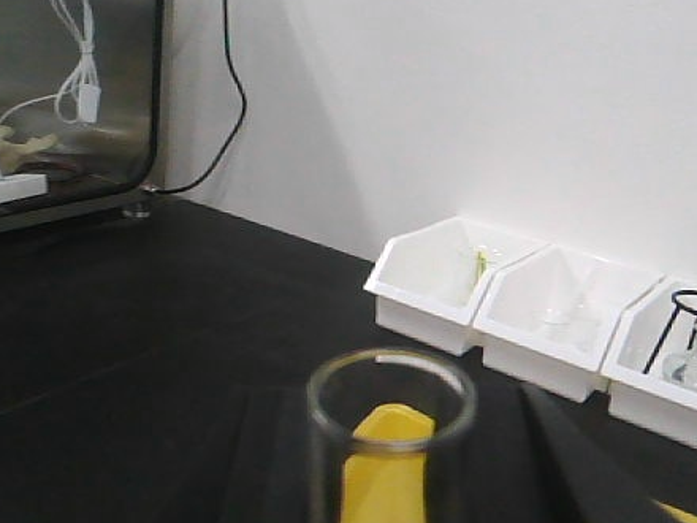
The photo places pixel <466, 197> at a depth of 115 centimetres.
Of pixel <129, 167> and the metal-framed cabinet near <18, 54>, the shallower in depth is the metal-framed cabinet near <18, 54>.
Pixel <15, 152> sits 118 centimetres from the camera.
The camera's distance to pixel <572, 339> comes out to 102 centimetres.
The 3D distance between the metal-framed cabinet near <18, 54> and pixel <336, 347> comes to 63 centimetres.
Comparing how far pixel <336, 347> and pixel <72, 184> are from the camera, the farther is pixel <72, 184>.
